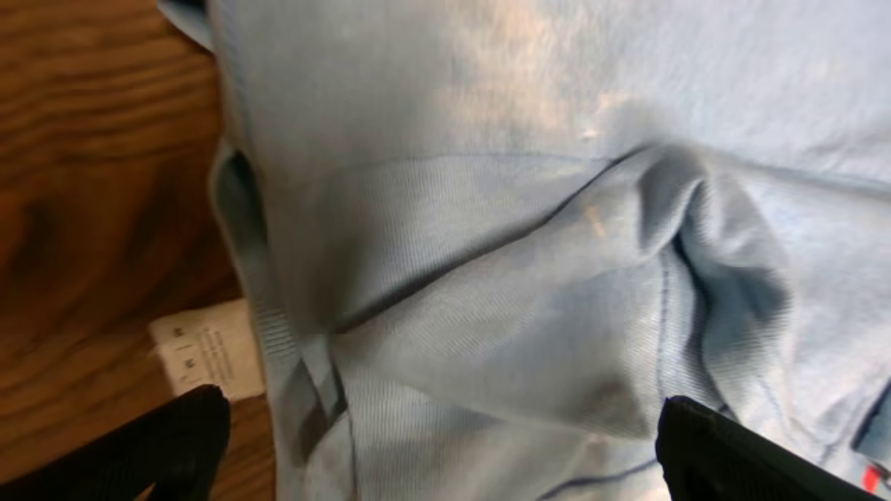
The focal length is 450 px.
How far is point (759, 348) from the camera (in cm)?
10.2
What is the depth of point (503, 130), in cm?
11.3
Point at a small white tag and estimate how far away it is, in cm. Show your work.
Location: (205, 341)
Endpoints: (165, 366), (257, 345)
Size in pixels = sqrt((257 - 165)^2 + (366 - 345)^2) = 94 px
Physical size ≈ 2.3 cm
Distance from the camera = focal length * physical size / size in pixels = 450 * 2.3 / 94 = 11.0 cm
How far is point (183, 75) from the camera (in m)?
0.102
